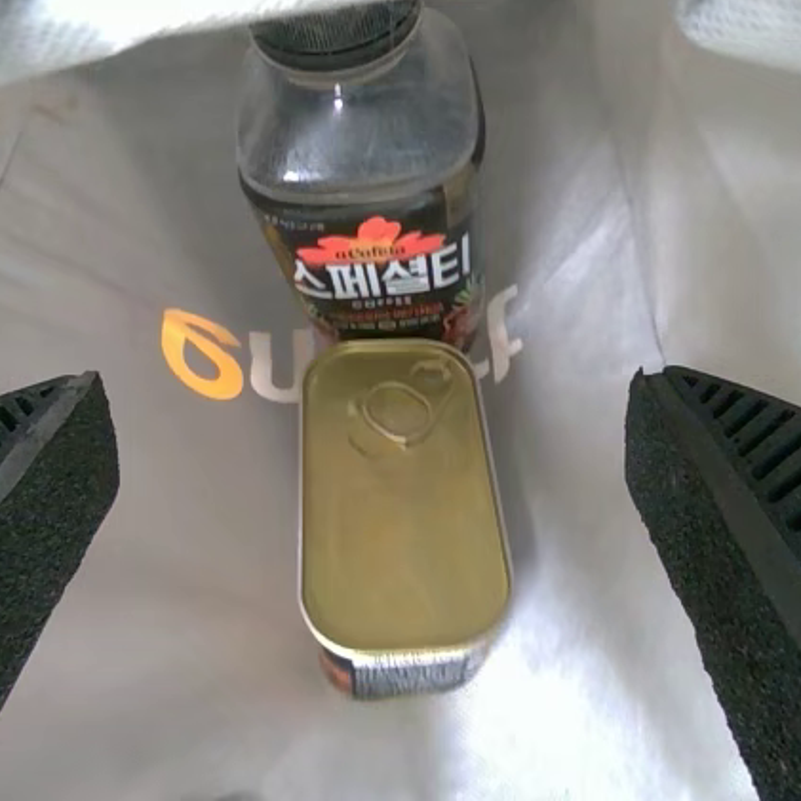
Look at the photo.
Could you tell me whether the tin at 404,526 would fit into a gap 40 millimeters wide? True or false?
false
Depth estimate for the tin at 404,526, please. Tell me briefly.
The estimated depth of the tin at 404,526 from the camera is 208 millimeters.
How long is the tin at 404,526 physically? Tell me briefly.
Physically, the tin at 404,526 is about 107 millimeters in length.
